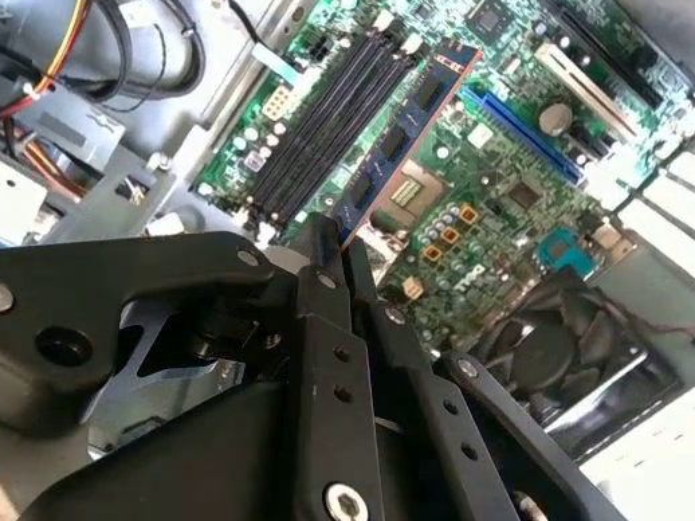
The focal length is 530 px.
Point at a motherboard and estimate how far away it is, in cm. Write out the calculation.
Location: (569, 112)
Opposite edges: (304, 23), (631, 243)
Size in the image = sqrt((631 - 304)^2 + (243 - 23)^2) = 394 px
Physical size ≈ 25.2 cm
Depth = focal length * physical size / size in the image = 530 * 25.2 / 394 = 33.9 cm
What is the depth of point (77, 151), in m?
0.306
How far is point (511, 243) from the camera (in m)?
0.381
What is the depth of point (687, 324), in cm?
27.4
